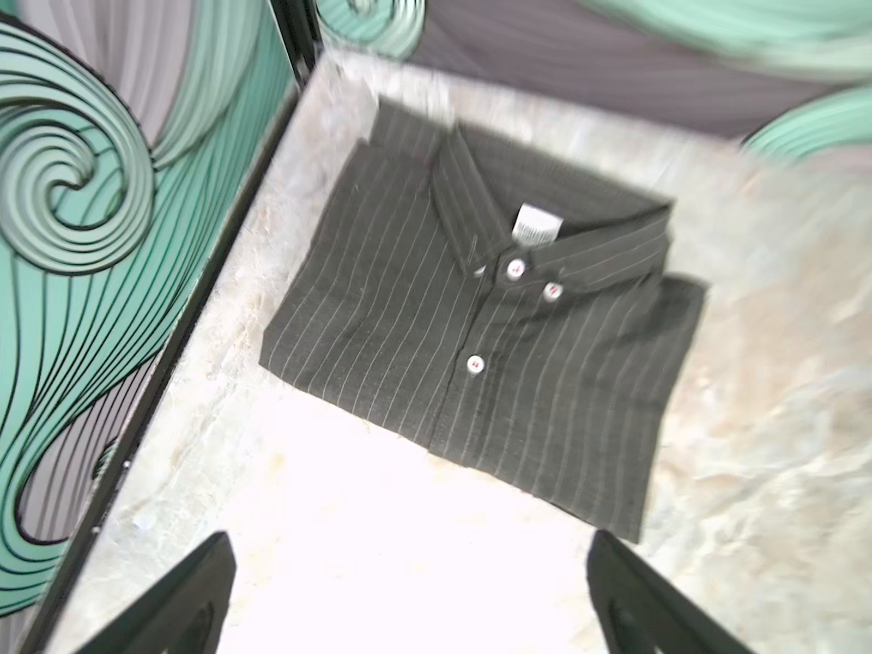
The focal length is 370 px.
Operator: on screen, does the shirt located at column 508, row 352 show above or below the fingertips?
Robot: above
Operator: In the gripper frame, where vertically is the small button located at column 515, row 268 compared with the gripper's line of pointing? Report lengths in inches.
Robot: 0.3 inches up
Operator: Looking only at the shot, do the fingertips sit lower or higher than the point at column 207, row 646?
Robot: higher
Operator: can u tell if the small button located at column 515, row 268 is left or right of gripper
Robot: right
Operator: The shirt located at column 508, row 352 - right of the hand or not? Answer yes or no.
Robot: yes
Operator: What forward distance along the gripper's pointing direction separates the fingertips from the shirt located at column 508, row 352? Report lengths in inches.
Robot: 6.5 inches
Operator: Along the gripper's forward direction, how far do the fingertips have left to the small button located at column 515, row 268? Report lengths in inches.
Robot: 7.8 inches
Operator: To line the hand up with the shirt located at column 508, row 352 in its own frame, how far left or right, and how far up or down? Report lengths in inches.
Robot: 2.9 inches right, 1.5 inches down
